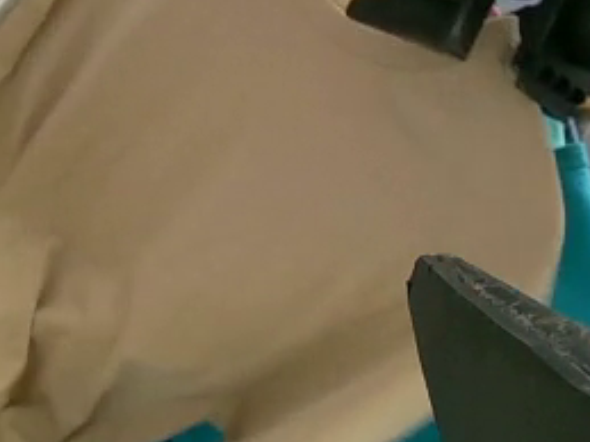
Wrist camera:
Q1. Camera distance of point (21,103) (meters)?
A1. 0.588 m

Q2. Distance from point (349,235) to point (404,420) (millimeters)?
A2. 98 mm

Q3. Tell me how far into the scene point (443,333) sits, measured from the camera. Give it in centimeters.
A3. 14.2 cm

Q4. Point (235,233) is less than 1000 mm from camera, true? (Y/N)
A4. Y

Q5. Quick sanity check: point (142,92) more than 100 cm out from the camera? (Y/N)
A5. N

